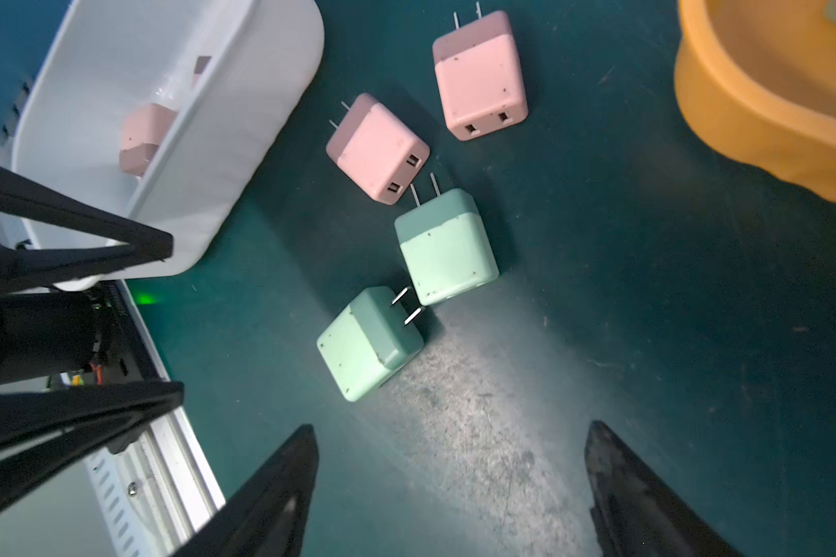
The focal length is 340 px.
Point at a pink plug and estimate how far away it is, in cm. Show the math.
Location: (144, 129)
Edges: (121, 170), (158, 103)
Size in pixels = √((158 - 121)² + (170 - 103)²) = 77 px
Actual size ≈ 5.7 cm
Distance = focal length × actual size / size in pixels = 340 × 5.7 / 77 = 25.2 cm
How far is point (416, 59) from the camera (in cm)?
21.0
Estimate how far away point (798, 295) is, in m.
0.139
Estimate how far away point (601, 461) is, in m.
0.081
